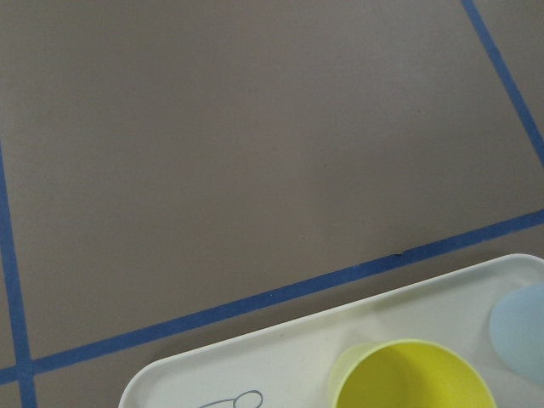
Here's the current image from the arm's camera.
The camera is separated from the surface at 353,165 by 30cm.
In this photo, of the surface at 534,319 and the surface at 383,127, the one closer to the camera is the surface at 534,319.
Relative to the camera, the surface at 93,180 sits at a depth of 29cm.
The surface at 324,320 appears at a camera distance of 26cm.
Measured in 3D, the distance from the surface at 513,89 to the surface at 324,320 is 23cm.
